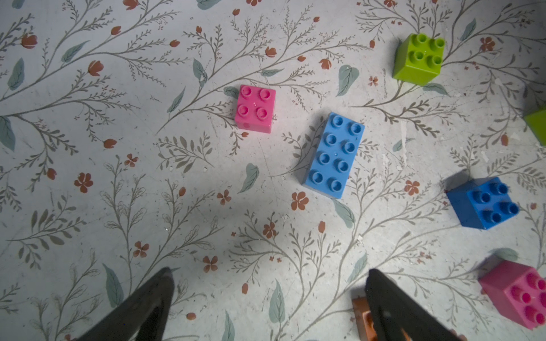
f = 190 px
Operator: Is the pink brick located at [255, 108] inside 0.08m of the manipulator's finger tips?
Robot: No
Operator: Report the horizontal and vertical correction that brings the gripper in line with the orange brick located at [362, 316].
Robot: Adjust 0.068m right and 0.071m down.
Operator: Could you tell me the side and height adjustment to line the gripper up with the long light blue brick located at [334, 154]?
Robot: Jog 0.051m right and 0.027m up.
